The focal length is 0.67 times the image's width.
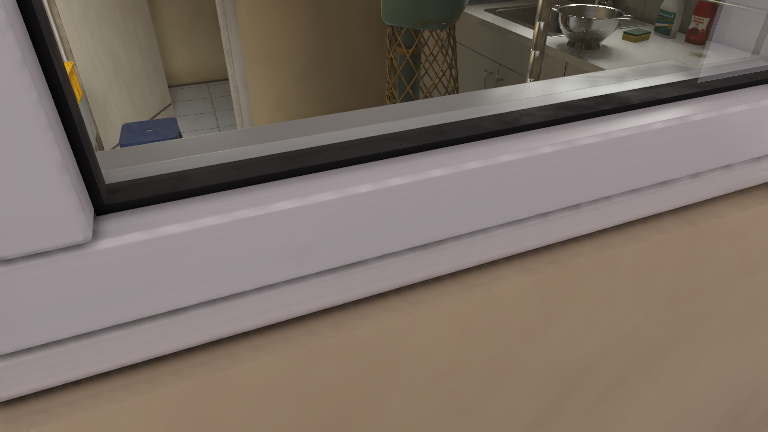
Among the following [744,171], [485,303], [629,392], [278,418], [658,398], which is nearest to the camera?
[278,418]

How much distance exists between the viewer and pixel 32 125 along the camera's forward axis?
0.194 m

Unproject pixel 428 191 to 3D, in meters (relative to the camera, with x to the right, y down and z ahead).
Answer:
(0.025, -0.014, 0.287)

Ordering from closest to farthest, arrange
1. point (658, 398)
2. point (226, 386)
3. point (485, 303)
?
1. point (226, 386)
2. point (485, 303)
3. point (658, 398)

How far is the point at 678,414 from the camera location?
566mm

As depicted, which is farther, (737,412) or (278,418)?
(737,412)

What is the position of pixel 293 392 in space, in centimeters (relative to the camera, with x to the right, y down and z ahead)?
(-5.2, 10.2, 29.9)

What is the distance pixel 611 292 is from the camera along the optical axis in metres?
0.380

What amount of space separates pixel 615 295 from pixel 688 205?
0.095 meters

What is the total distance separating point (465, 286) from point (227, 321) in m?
0.143

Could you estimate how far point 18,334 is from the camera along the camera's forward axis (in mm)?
235

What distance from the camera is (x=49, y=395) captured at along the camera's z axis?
25.7cm

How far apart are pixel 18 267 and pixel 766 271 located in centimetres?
55.8

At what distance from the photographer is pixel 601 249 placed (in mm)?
355

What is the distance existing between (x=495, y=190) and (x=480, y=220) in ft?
0.069

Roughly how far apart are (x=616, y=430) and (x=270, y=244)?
43.7cm

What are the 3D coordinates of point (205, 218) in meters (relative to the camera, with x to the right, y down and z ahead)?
(-0.085, 0.001, 0.245)

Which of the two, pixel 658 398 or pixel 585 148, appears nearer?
pixel 585 148

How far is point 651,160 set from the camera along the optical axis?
1.151 feet

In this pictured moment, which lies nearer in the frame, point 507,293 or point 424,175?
point 424,175

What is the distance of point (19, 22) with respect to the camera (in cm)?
19.0

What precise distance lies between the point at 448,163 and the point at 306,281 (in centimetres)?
10.3

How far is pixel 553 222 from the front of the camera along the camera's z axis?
0.344 meters
